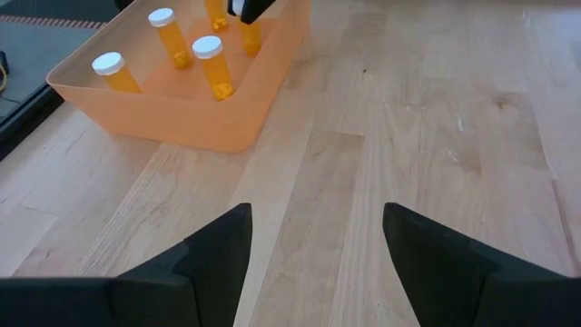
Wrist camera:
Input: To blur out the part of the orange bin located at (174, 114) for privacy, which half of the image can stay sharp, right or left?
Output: Right
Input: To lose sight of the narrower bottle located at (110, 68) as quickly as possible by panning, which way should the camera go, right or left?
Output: Right
